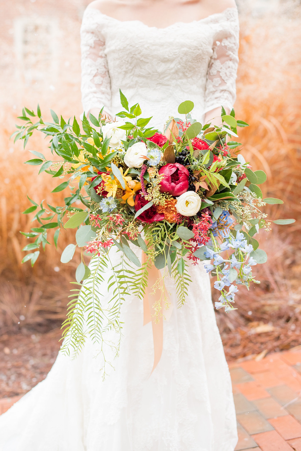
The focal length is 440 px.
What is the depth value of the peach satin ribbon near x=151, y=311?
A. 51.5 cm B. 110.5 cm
B. 110.5 cm

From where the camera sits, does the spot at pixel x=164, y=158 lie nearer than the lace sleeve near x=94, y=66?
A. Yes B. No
A. Yes

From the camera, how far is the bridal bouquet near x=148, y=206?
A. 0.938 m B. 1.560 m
A. 0.938 m

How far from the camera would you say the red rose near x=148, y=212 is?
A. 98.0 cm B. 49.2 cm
A. 98.0 cm

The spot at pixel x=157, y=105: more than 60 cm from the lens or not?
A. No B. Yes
B. Yes

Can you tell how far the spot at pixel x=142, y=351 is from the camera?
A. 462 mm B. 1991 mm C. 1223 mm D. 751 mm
C. 1223 mm

